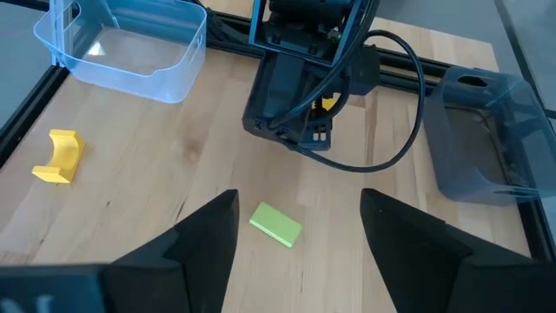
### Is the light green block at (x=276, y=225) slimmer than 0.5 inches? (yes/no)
no

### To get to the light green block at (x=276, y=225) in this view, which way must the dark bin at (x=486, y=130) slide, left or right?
left

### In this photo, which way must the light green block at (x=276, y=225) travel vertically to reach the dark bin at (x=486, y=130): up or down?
up

